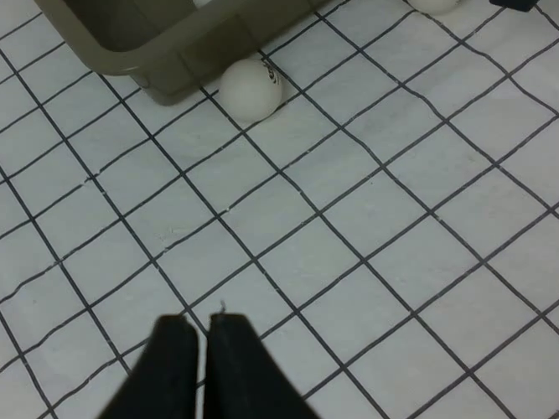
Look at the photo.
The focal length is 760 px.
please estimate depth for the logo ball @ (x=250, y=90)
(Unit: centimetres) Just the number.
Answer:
46.8
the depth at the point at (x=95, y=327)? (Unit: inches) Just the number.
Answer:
17.0
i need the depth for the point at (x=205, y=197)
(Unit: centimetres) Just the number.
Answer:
46.5
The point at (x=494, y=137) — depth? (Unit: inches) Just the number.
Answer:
18.0
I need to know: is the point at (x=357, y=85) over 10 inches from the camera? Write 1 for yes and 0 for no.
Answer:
1
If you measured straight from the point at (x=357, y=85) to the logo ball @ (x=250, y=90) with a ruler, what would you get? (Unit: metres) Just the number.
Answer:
0.070
